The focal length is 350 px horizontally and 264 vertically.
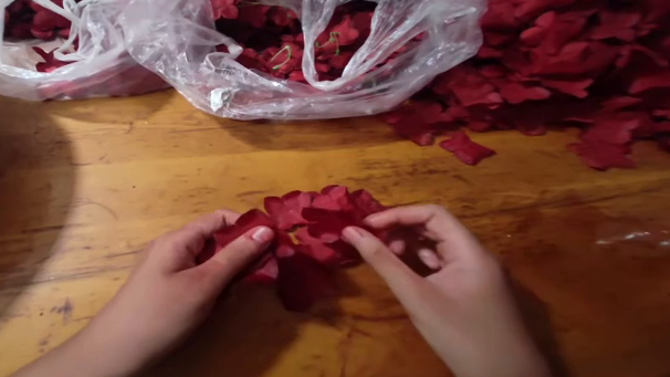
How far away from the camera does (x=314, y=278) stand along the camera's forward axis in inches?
10.46

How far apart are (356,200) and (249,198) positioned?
0.275ft

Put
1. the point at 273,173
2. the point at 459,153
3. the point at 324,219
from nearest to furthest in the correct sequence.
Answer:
the point at 324,219 < the point at 273,173 < the point at 459,153

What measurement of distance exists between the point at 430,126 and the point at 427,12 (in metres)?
0.136

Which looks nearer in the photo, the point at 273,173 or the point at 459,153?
the point at 273,173

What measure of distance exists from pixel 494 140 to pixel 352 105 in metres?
0.153

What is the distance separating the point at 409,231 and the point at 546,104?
0.898 ft

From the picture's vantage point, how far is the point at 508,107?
401mm

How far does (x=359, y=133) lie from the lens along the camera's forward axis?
362 mm

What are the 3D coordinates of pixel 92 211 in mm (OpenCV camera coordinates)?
(-183, 29, 238)

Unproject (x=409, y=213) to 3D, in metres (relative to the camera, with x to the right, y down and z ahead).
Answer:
(0.040, 0.018, 0.242)

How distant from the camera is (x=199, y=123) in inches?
12.28

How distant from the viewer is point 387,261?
23.0 cm

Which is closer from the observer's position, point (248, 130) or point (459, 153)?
point (248, 130)

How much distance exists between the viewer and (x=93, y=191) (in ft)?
0.807

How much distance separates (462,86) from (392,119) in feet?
0.250

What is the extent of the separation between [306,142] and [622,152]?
0.952ft

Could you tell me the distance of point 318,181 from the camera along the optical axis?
0.314m

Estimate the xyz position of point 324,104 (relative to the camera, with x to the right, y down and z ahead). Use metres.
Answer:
(-0.007, -0.092, 0.296)

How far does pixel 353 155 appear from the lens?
0.344m

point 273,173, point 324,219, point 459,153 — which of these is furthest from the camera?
point 459,153

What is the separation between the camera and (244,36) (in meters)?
0.363
